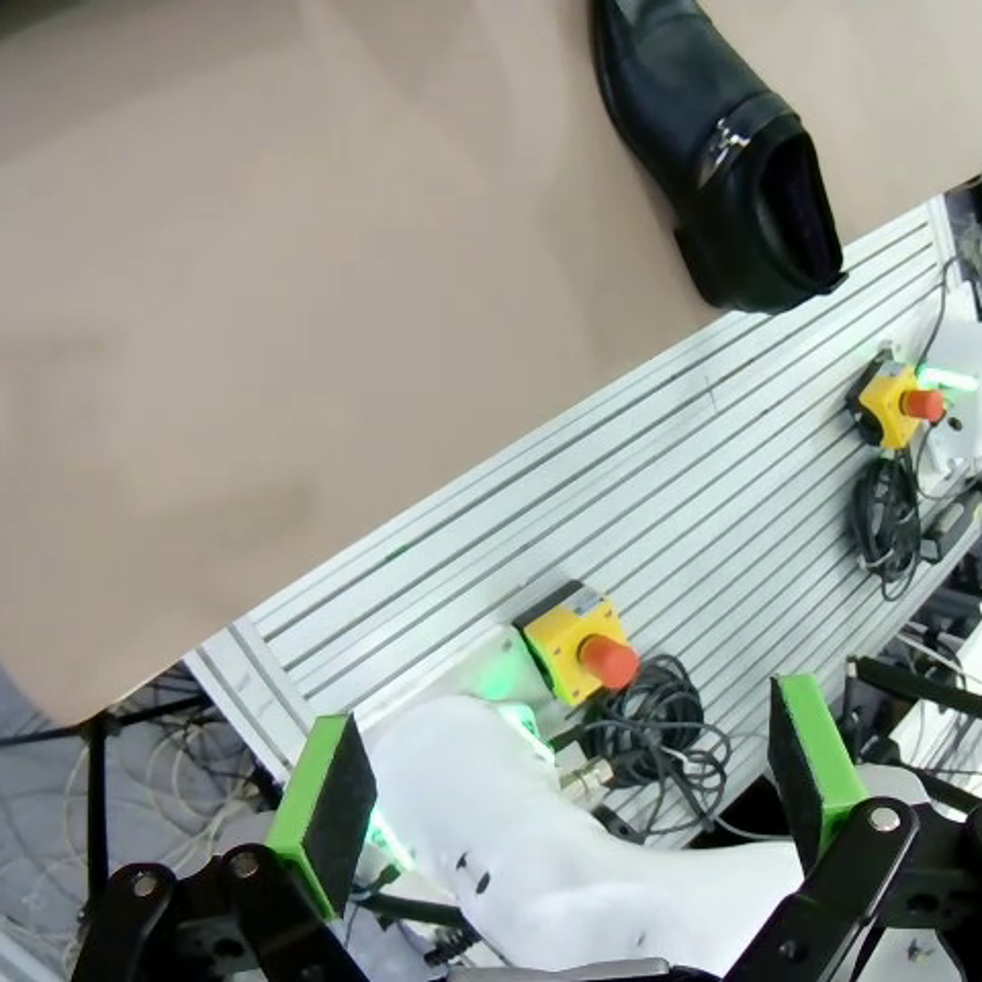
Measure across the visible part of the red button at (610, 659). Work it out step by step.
True size ≈ 5.1 cm
Edges: (586, 638), (632, 678)
Apparent size = √((632 − 586)² + (678 − 638)²) = 61 px
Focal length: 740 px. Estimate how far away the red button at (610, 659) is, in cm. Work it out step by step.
Distance = focal length × true size / apparent size = 740 × 5.1 / 61 = 61.9 cm
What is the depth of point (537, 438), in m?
0.63
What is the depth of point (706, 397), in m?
0.72
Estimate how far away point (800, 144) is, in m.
0.41
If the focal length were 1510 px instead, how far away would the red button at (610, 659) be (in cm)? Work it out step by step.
Distance = focal length × true size / apparent size = 1510 × 5.1 / 61 = 126.2 cm
